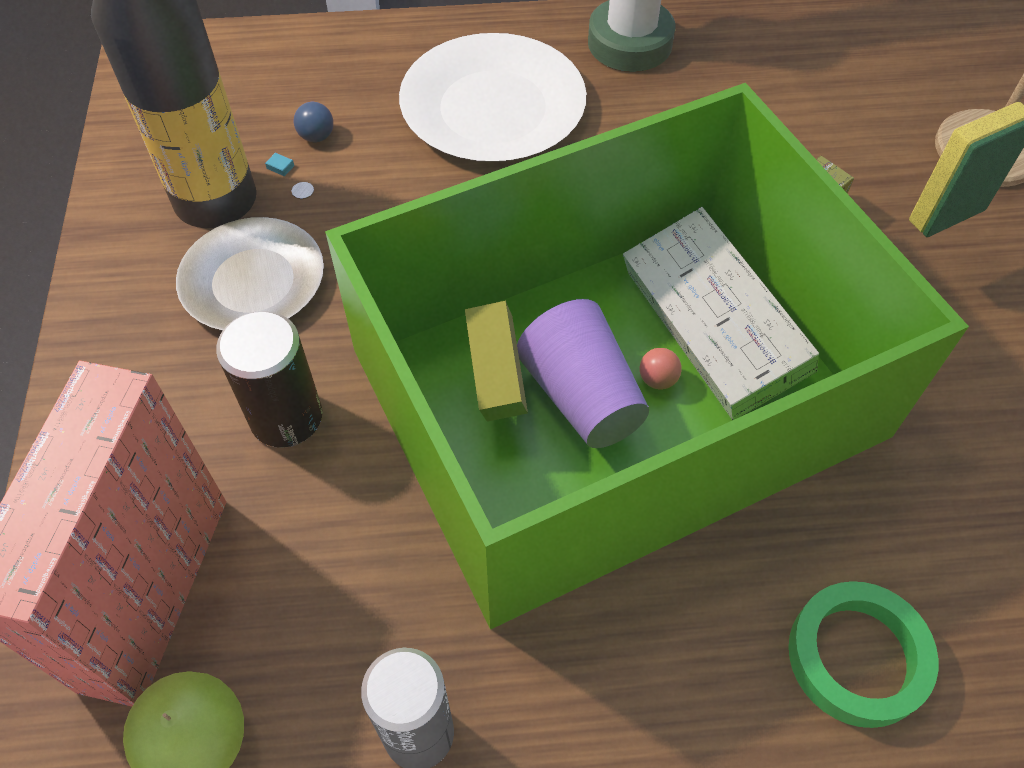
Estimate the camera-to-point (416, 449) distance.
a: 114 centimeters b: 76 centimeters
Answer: b
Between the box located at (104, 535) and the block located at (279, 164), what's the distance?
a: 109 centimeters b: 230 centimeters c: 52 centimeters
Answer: c
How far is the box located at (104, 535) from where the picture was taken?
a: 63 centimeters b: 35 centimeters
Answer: a
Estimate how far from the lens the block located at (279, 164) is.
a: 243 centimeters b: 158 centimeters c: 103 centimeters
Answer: c
